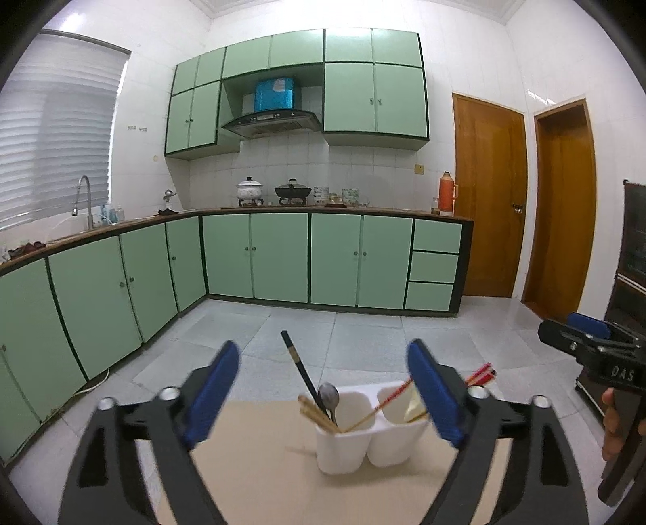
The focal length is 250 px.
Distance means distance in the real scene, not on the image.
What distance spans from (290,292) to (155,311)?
3.367 ft

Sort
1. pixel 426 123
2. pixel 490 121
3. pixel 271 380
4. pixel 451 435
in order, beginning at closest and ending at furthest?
1. pixel 451 435
2. pixel 271 380
3. pixel 426 123
4. pixel 490 121

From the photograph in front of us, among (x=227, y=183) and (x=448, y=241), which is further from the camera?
(x=227, y=183)

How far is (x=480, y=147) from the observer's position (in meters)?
1.762

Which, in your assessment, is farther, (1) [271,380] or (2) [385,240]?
(2) [385,240]

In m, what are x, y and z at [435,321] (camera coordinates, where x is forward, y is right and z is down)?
(1.744, 0.859, 0.356)

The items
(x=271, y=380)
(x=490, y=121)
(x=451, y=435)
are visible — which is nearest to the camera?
(x=451, y=435)

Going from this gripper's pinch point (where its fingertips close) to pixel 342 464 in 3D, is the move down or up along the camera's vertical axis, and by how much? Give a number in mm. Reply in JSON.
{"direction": "down", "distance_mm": 218}

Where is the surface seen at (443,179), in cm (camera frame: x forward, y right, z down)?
(164.9, 92.4, -73.0)

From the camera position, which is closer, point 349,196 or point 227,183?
point 349,196

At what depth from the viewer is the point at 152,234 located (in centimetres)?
129.8

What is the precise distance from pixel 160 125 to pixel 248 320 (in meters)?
1.991

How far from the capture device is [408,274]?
1.718 metres

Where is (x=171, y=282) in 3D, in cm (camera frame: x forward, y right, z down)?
(153.3, -107.9, 5.5)

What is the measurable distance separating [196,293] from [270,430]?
1.806 m

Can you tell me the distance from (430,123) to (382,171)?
0.680m

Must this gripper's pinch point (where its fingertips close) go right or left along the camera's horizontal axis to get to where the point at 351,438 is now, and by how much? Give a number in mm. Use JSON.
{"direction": "right", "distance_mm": 33}

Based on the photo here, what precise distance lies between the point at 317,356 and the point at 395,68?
2.101 m

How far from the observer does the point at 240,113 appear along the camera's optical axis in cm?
195.4

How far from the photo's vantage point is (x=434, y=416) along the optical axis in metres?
0.084

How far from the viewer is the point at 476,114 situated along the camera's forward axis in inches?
65.14

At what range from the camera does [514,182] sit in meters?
1.784

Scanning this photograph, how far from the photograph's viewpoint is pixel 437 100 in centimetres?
169.4

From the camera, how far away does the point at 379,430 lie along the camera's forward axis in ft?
0.768

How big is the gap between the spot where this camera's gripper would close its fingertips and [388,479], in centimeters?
30.3

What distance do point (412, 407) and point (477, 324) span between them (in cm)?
176.9

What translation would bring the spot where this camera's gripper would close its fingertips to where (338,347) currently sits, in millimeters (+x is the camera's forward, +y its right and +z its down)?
(1321, 91, 404)
